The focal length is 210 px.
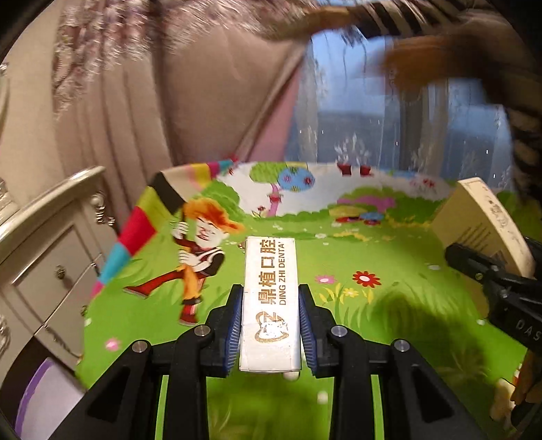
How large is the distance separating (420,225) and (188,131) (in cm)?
56.2

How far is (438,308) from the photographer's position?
0.597 ft

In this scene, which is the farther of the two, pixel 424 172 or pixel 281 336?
pixel 424 172

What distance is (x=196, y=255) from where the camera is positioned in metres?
0.34

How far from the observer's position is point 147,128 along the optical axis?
37.1 cm

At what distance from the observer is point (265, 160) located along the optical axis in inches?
24.16

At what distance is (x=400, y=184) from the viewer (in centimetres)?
48.6

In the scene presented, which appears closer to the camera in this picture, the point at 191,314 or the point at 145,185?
the point at 191,314

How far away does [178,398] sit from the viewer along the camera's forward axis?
4.0 centimetres

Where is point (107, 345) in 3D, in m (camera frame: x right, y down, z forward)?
(-0.181, 0.135, 0.151)

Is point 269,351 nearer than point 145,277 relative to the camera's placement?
Yes

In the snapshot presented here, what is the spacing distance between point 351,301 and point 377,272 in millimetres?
69

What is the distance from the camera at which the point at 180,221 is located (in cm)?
35.3

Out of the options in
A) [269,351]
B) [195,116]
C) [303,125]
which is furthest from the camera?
[303,125]

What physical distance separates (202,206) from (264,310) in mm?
334

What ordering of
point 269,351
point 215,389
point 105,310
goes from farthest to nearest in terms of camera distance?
point 105,310
point 215,389
point 269,351

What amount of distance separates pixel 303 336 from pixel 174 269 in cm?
26.8

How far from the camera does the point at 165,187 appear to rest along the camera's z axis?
355 millimetres

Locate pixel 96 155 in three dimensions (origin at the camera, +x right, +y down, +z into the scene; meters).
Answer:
(-0.416, -0.165, 0.369)

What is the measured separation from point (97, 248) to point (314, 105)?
0.66m

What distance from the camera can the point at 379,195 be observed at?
18.67 inches

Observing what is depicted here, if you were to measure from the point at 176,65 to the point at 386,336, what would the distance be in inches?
24.43

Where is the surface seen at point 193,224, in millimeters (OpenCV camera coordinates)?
(-140, 7, 368)
